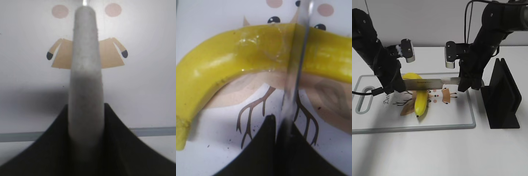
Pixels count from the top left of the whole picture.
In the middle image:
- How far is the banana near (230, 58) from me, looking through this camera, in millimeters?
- 118 millimeters.
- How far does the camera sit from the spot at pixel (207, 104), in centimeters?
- 15.4 centimeters.
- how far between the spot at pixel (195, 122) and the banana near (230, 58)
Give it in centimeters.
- 7.1 centimeters.
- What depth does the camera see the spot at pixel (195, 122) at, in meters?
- 0.156 meters.
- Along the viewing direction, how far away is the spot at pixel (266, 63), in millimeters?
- 118 millimeters.
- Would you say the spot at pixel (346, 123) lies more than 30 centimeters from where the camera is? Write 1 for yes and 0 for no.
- 0
